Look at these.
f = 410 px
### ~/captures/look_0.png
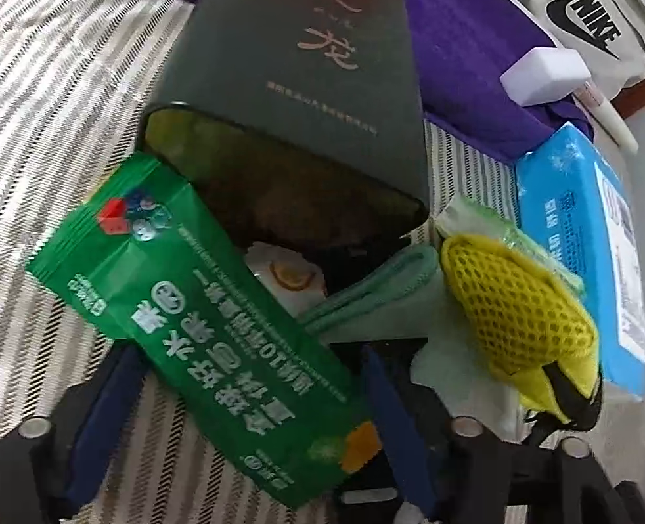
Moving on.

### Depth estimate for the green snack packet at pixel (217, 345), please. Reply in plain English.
The photo places the green snack packet at pixel (217, 345) at a depth of 108 millimetres.

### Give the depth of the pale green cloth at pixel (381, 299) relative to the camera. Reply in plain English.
The pale green cloth at pixel (381, 299) lies at roughly 119 millimetres from the camera.

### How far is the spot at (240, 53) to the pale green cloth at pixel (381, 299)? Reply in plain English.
Measured point to point, the spot at (240, 53) and the pale green cloth at pixel (381, 299) are 78 millimetres apart.

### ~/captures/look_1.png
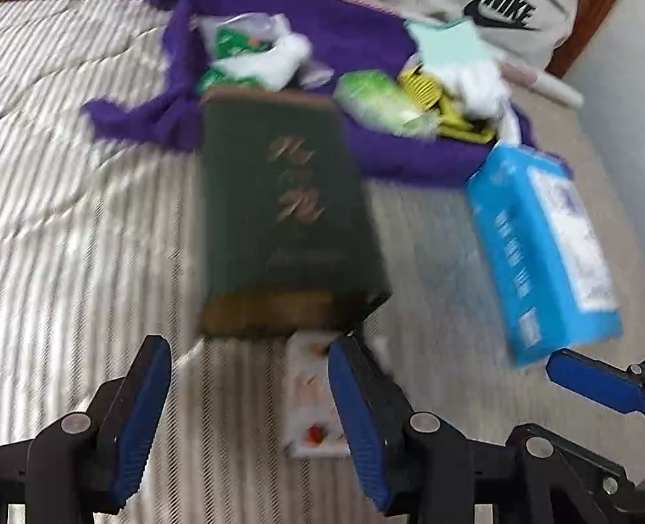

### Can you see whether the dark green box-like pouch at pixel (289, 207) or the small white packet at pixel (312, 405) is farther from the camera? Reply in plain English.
Between the dark green box-like pouch at pixel (289, 207) and the small white packet at pixel (312, 405), the more distant from the lens is the small white packet.

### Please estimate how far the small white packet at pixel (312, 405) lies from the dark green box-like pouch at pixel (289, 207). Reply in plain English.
The estimated distance from the dark green box-like pouch at pixel (289, 207) to the small white packet at pixel (312, 405) is 100 millimetres.

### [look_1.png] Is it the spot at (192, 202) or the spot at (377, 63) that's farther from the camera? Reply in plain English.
Of the spot at (192, 202) and the spot at (377, 63), the one sitting further away is the spot at (377, 63).

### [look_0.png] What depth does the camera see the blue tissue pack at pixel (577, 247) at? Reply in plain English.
The distance from the camera to the blue tissue pack at pixel (577, 247) is 192 millimetres.

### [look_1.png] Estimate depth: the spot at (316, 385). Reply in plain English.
The scene depth at the spot at (316, 385) is 201 millimetres.

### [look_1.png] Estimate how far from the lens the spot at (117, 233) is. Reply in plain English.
The camera is separated from the spot at (117, 233) by 202 millimetres.

